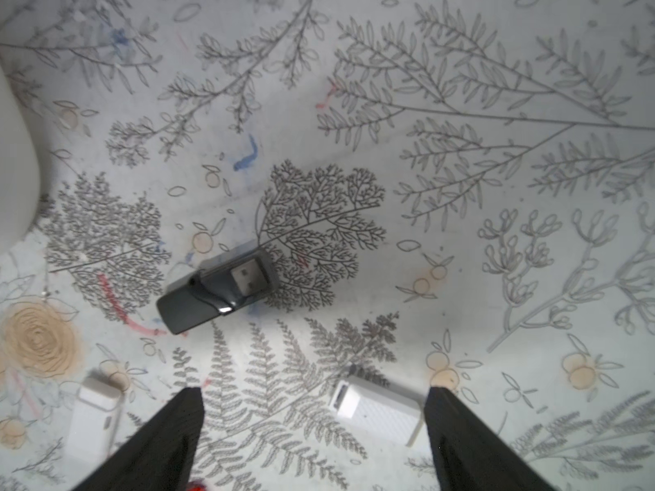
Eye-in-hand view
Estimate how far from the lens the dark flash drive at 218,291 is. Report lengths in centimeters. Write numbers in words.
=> Eleven centimetres.
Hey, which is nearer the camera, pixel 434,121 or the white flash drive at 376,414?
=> Pixel 434,121.
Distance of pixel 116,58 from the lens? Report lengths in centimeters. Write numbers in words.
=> Ten centimetres.
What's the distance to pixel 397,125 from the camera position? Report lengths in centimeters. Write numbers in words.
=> Eleven centimetres.
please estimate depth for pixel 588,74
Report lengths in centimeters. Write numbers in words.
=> Ten centimetres.
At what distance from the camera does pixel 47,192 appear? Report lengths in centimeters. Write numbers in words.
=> Eleven centimetres.
